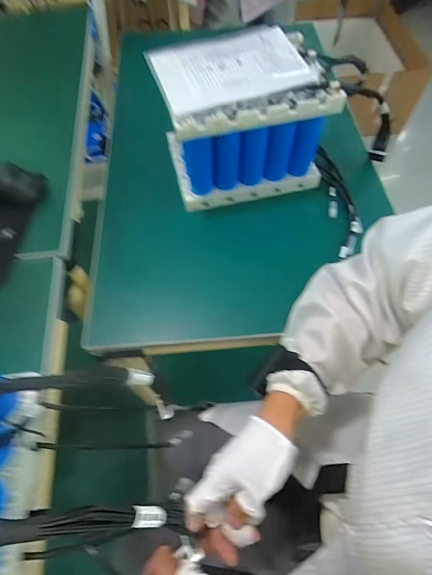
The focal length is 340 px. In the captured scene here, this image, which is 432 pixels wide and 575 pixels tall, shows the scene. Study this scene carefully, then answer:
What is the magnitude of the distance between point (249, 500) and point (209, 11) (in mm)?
1187

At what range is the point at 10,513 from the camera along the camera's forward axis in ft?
0.914

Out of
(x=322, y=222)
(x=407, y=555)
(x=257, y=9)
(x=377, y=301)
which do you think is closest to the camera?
(x=407, y=555)

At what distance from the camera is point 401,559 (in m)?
0.281

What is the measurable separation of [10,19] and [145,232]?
81.0 centimetres

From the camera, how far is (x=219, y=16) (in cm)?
99.1

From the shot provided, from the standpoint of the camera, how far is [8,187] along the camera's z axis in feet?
1.530

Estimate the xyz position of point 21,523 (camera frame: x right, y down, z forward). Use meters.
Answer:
(-0.104, 0.127, 0.180)

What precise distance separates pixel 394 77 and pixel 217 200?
125.0cm

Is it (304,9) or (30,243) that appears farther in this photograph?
(304,9)

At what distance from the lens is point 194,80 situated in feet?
1.555

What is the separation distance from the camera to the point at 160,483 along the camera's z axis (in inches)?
30.81

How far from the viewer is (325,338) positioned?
38.3 centimetres

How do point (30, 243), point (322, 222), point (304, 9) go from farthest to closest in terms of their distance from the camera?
point (304, 9), point (322, 222), point (30, 243)

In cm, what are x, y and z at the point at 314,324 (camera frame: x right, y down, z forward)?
(11.7, 4.4, 40.0)

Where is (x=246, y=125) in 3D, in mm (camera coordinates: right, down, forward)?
(41, -219, 456)

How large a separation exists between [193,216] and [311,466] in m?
0.414

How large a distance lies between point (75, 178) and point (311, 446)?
0.523 m

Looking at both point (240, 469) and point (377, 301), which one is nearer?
point (240, 469)

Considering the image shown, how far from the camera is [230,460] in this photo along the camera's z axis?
33.8 cm

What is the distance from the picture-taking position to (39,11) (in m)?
0.849

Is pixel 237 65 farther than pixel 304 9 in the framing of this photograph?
No

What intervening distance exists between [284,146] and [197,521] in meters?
0.540
